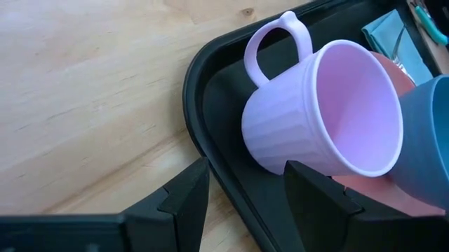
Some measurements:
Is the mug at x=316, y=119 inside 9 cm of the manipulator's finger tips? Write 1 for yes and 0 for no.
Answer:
1
